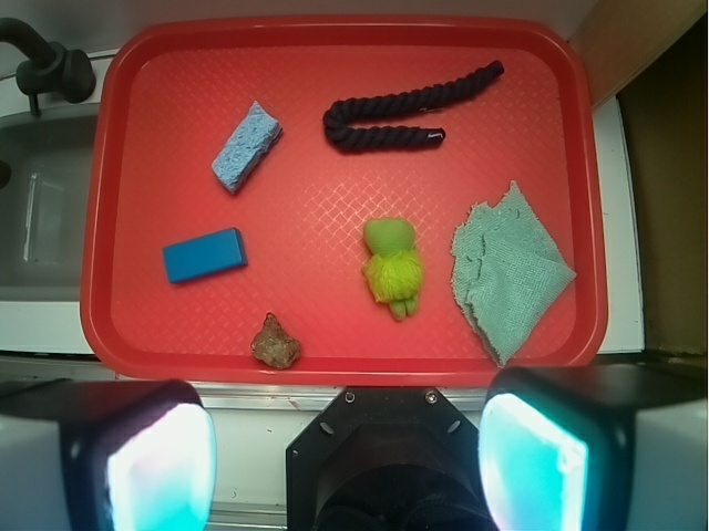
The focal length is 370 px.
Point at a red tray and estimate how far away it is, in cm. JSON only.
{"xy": [183, 82], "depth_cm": 33.1}
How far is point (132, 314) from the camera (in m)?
0.309
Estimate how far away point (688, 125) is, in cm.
24.5
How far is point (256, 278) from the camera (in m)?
0.308
